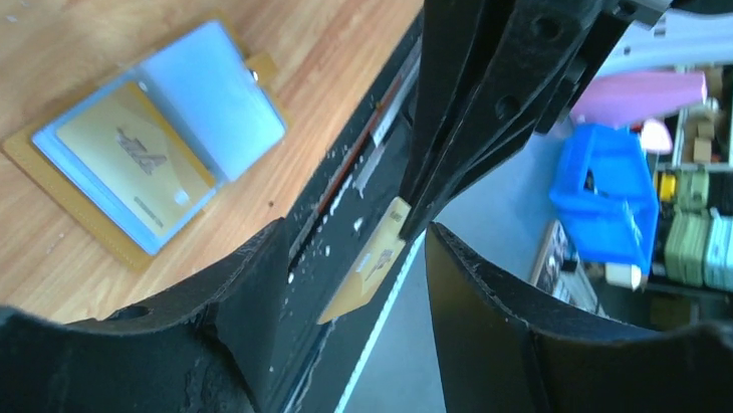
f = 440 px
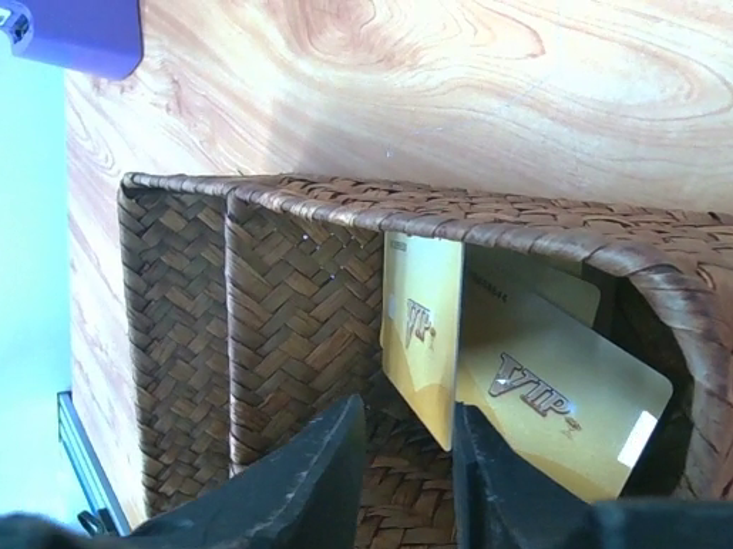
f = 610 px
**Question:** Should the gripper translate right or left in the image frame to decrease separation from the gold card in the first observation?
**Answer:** left

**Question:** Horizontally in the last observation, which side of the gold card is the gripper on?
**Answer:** left

